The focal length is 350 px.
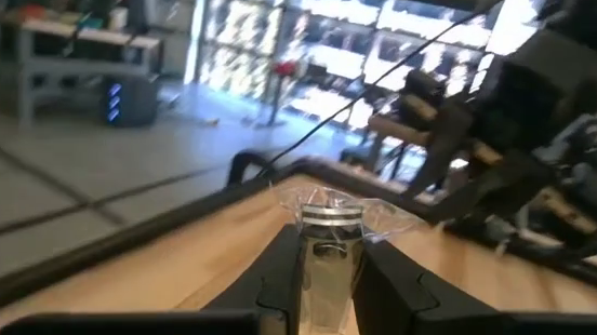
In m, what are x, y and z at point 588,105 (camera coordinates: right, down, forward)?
(0.185, -0.040, 0.222)

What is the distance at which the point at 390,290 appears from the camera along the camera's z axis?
6.7cm

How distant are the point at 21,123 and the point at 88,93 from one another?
0.918m

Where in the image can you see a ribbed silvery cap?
(330, 211)

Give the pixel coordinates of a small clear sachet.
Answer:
(327, 270)

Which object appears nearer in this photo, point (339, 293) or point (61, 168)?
point (339, 293)

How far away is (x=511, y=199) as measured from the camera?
0.832 ft

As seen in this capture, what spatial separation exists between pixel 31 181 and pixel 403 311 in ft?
8.738

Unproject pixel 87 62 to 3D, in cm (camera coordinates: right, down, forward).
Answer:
(-200.0, -99.6, 330.2)

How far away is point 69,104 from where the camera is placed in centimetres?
376.5

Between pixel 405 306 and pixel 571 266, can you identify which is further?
pixel 571 266

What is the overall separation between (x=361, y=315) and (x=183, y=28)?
5276 mm

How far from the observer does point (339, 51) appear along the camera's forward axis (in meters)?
4.435

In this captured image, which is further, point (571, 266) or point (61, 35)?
point (61, 35)

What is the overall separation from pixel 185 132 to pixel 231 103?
1.348 m

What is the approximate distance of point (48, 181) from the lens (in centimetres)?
218.2

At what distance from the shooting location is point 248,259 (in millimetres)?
424

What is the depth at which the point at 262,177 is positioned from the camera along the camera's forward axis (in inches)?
25.95

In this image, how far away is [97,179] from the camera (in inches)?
92.70
